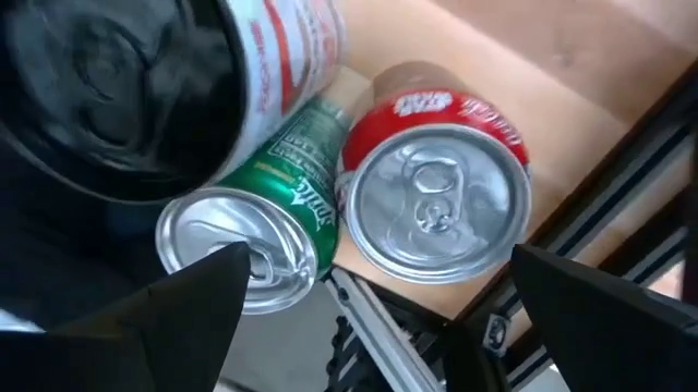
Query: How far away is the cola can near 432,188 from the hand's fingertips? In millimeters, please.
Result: 24 millimetres
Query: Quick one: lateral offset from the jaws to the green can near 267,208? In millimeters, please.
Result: 39 millimetres to the left
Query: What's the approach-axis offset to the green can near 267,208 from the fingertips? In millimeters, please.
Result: 10 millimetres
